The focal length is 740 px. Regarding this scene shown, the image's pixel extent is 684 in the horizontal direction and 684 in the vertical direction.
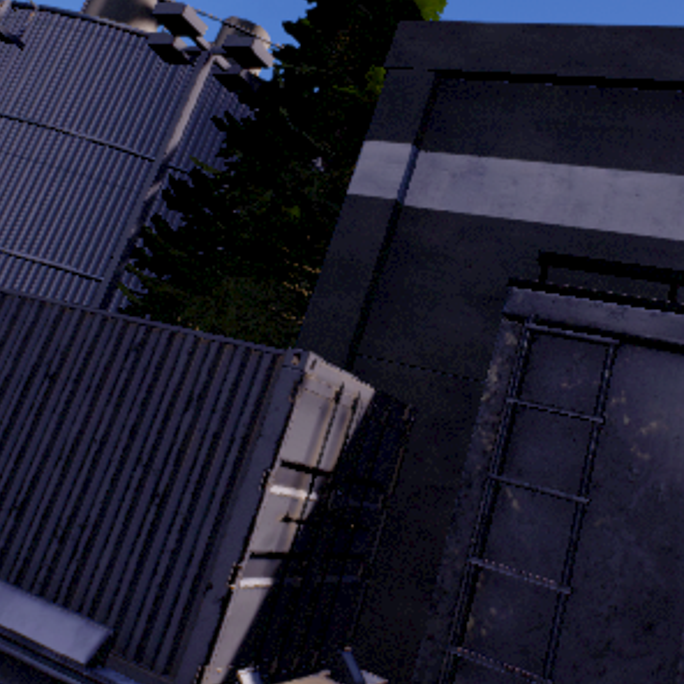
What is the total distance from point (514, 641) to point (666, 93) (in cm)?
887

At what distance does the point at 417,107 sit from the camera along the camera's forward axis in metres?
12.0

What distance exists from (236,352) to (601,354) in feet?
10.5

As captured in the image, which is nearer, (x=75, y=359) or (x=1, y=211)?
(x=75, y=359)

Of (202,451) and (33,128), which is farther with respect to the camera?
(33,128)

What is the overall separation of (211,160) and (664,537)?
1605cm

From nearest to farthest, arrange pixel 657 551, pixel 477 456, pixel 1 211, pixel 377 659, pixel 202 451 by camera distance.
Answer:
1. pixel 657 551
2. pixel 477 456
3. pixel 202 451
4. pixel 377 659
5. pixel 1 211

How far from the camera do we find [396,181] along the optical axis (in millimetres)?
11825

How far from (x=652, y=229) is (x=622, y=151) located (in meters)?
1.39

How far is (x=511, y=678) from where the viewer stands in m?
4.68

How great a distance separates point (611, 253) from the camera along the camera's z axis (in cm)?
1015

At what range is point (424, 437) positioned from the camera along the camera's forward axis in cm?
1072

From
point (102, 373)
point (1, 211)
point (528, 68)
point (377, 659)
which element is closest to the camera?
point (102, 373)

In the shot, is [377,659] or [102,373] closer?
[102,373]

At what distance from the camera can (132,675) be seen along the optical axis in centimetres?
626

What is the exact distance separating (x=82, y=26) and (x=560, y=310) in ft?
57.7

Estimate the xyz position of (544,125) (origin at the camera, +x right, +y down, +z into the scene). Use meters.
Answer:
(3.25, -3.46, 11.14)

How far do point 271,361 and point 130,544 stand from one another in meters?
1.83

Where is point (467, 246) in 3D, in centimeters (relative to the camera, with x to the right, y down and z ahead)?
(198, -151, 1119)

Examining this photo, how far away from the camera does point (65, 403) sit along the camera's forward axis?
7362mm

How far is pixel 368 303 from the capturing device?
11533 millimetres

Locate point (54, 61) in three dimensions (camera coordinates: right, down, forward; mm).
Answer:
(-6935, -6981, 18569)

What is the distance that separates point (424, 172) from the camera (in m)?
11.9
